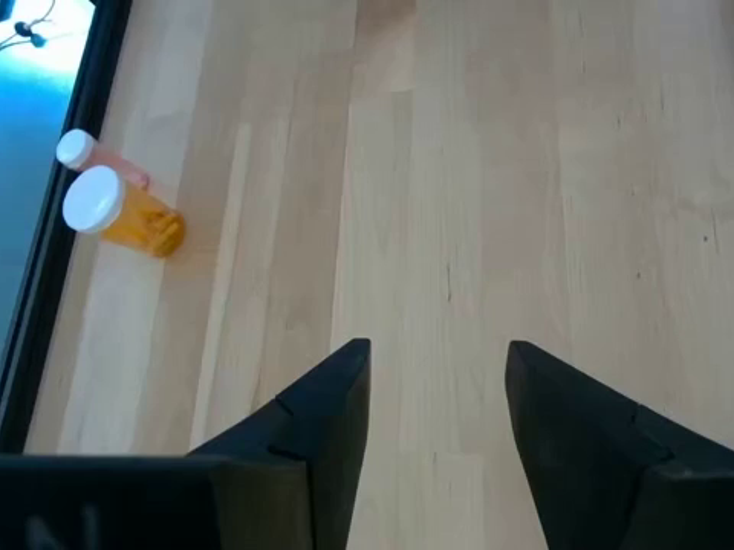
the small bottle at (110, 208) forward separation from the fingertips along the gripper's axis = 21 cm
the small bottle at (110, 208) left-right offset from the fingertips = 19 cm left
